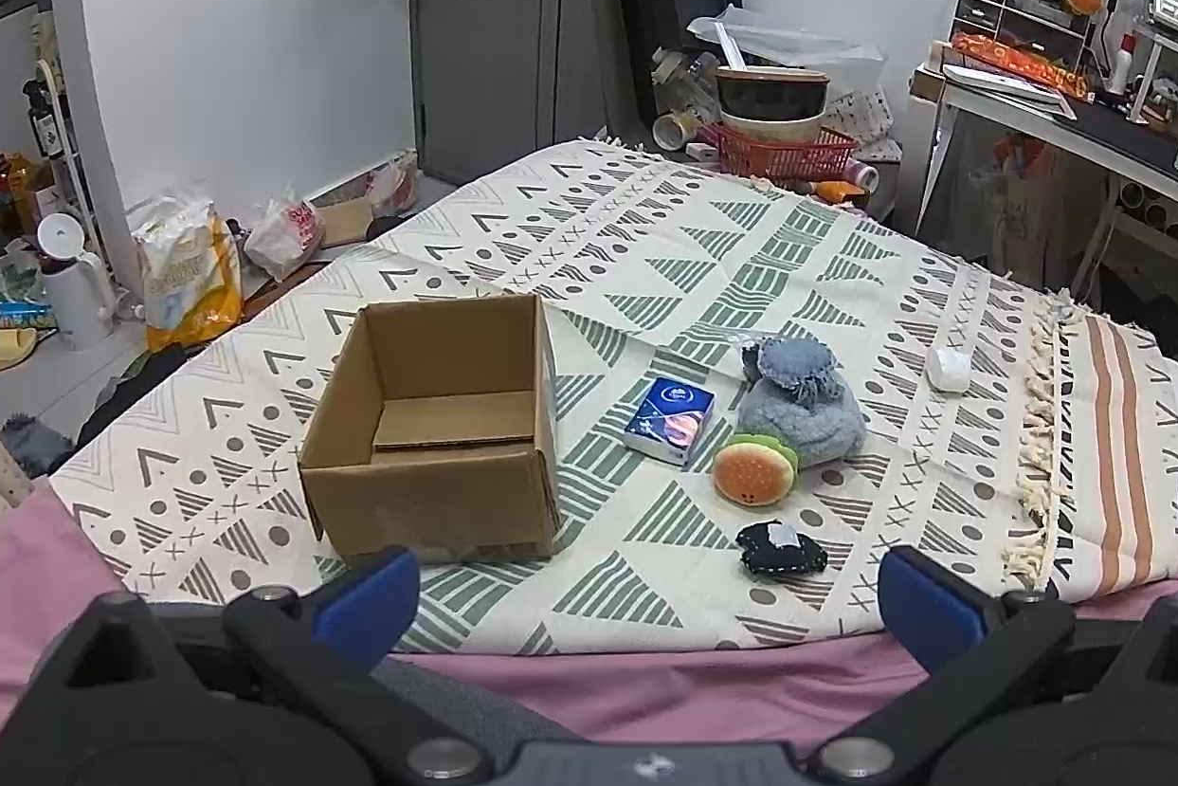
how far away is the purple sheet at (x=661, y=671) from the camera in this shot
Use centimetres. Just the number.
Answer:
41.2
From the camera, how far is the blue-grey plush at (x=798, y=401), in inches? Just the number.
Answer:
20.9
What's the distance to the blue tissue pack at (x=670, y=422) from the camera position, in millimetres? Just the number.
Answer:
564
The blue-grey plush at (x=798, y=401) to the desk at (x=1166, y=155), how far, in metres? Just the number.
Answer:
0.699
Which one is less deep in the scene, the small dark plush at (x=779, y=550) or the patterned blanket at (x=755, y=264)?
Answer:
small dark plush
